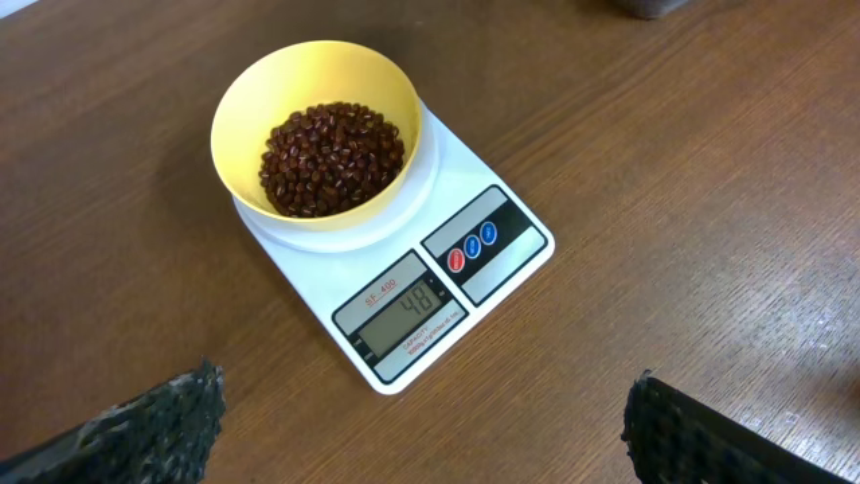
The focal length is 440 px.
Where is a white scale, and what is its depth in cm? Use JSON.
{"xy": [401, 277], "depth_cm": 27.9}
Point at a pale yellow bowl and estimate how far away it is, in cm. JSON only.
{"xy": [327, 71], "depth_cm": 28.1}
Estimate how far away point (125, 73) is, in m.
0.371
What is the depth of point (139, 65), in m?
0.374
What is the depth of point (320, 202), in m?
0.269
